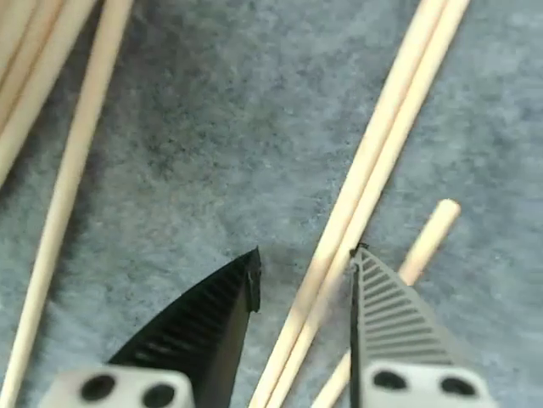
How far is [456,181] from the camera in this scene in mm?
109

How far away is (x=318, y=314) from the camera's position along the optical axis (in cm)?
12.9

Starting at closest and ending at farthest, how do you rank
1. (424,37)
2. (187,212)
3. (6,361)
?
(424,37) → (187,212) → (6,361)

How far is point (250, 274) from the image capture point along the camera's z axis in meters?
0.12

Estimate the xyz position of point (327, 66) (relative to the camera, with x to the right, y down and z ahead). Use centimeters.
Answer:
(1.5, -3.5, 10.0)

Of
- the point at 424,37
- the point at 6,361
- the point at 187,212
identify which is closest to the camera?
the point at 424,37

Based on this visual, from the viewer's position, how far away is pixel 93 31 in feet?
0.33

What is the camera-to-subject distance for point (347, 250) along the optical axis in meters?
0.12

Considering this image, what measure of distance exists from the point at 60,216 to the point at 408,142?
106 millimetres

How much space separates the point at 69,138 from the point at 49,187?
0.065 feet

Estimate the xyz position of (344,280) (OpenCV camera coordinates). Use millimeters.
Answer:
(24, 25, 123)

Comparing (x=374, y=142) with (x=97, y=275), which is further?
(x=97, y=275)

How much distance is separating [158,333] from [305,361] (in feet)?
0.21

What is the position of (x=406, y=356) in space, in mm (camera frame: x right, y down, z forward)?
(29, 33, 82)

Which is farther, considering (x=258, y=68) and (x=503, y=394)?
(x=503, y=394)

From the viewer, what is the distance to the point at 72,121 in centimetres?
11.0

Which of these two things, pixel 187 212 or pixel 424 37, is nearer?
pixel 424 37

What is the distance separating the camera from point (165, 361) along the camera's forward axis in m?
0.08

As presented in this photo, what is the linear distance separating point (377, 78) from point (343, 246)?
4.9 cm

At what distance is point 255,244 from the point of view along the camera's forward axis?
12.1 cm

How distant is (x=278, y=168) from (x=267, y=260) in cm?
3.1

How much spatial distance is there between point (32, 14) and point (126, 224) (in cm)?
6.2

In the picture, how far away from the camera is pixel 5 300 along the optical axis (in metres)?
0.14
